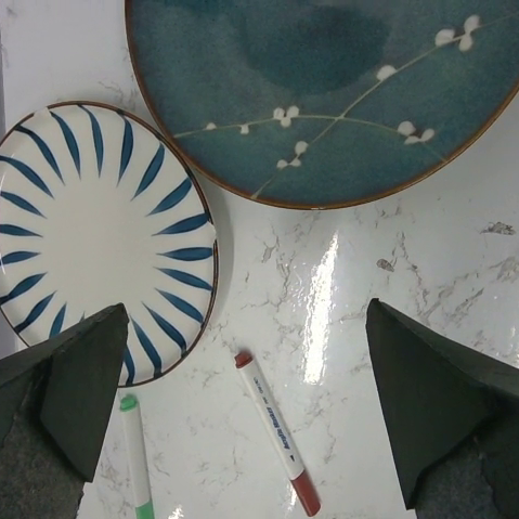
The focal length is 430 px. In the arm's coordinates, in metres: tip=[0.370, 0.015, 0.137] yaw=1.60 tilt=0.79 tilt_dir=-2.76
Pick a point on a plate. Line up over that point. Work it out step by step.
Plate: at (95, 221)
Spot straight below the gripper: (314, 262)
Offset right in the picture ≈ -0.156 m
Offset up in the picture ≈ 0.025 m
Picture right, in the arm's axes = (cos(yaw), sin(yaw)) = (cos(1.60), sin(1.60)) = (-0.029, 1.000)
Picture up, in the arm's axes = (-sin(yaw), cos(yaw)) = (-1.000, -0.029)
Move = offset right × picture right + offset up × picture up = -0.156 × (-0.029, 1.000) + 0.025 × (-1.000, -0.029) = (-0.020, -0.157) m
Goal = tip + move = (0.370, 0.015) + (-0.020, -0.157) = (0.350, -0.142) m
Length of the move = √((-0.020)² + (-0.157)²) = 0.158 m
Lined up before the move (within 0.02 m)? 0.158 ≥ 0.02, so no
